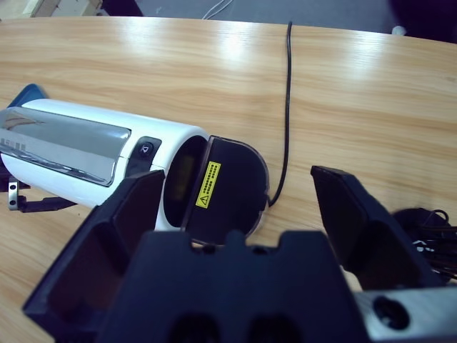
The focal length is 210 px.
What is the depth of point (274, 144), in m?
0.37
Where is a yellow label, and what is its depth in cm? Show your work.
Pixel: (203, 199)
Edges: (201, 206), (215, 162)
Apparent span = sqrt((215 - 201)^2 + (206 - 162)^2) = 46 px
Actual span ≈ 4.5 cm
Depth = focal length * actual span / apparent span = 210 * 4.5 / 46 = 20.5 cm
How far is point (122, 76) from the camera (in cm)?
47.3
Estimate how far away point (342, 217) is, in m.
0.09
